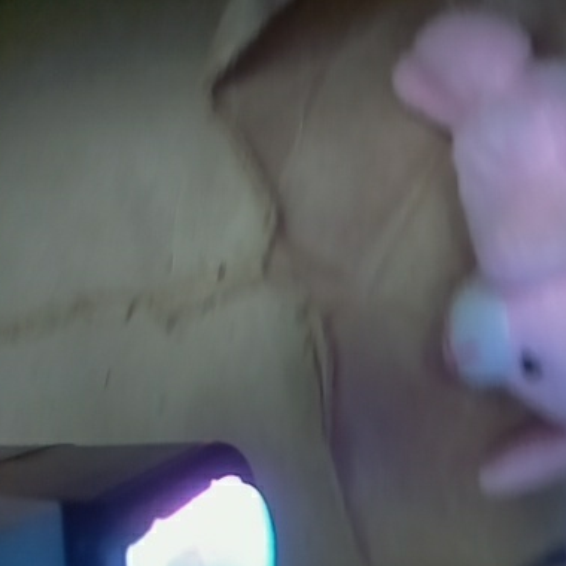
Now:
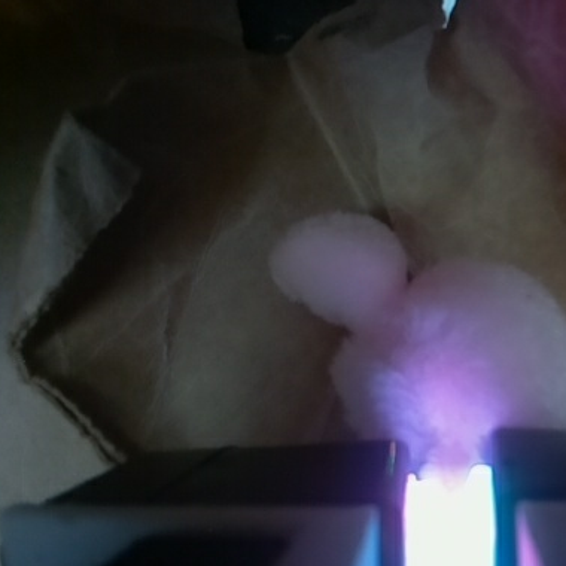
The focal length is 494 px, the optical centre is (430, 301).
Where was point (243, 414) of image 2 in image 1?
[350, 188]
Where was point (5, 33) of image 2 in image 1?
out of view
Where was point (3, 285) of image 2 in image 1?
[177, 61]
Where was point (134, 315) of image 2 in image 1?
[284, 89]
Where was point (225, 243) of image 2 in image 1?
[353, 49]
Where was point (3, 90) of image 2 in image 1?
out of view
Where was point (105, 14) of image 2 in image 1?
out of view
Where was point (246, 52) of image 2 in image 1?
out of view
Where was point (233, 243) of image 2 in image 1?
[359, 51]
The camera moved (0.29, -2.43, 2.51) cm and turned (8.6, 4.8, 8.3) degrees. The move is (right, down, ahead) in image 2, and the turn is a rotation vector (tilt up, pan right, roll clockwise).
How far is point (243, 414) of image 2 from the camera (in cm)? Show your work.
Same point in image 1: (350, 188)
Lens distortion: small
With the camera's turn undone = (350, 188) rotated by (-8.6, -4.8, -8.3) degrees = (299, 278)
Parallax in y = 278 - 414 = -136 px
Pixels from centre = 278 - 301 = -23 px
Depth = (focal length * move down - pixels from centre * move ahead) / parallax = (494 * (-2.43) - (-23) * 2.51) / (-136) = (-1200.42 - (-57.73)) / (-136) = -1142.69 / (-136) = 8.4 cm
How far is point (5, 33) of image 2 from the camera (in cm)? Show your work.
Same point in image 1: out of view, so can't triangulate
Estimated depth ~ 7.1 cm
